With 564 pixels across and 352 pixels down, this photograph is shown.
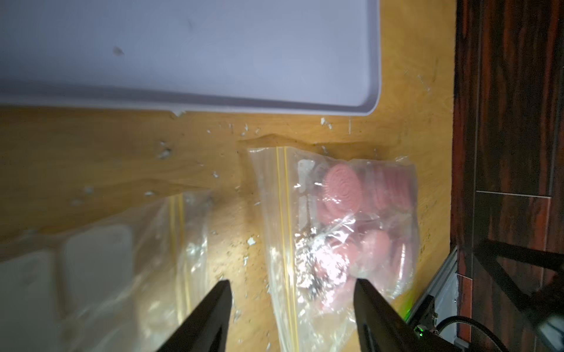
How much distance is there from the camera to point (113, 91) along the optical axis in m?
0.091

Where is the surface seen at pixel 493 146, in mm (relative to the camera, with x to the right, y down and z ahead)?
(458, -68, 442)

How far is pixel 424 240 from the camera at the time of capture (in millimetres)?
378

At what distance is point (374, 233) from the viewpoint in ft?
0.601

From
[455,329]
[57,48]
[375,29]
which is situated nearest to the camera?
[57,48]

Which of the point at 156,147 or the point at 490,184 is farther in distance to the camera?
the point at 490,184

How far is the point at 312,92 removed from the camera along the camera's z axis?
168 millimetres

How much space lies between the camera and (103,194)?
93 millimetres

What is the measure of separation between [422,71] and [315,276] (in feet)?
1.137

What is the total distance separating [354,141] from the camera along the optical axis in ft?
0.705

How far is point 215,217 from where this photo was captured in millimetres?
127

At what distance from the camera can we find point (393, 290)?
0.205 m

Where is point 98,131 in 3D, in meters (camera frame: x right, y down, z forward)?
(-0.087, -0.020, 0.090)

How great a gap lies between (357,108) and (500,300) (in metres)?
0.625

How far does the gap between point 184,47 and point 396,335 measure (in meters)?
0.152

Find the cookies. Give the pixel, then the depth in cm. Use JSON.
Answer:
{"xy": [341, 189], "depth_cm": 16.5}

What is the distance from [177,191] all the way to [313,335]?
0.514 feet

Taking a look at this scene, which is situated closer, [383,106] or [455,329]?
[383,106]
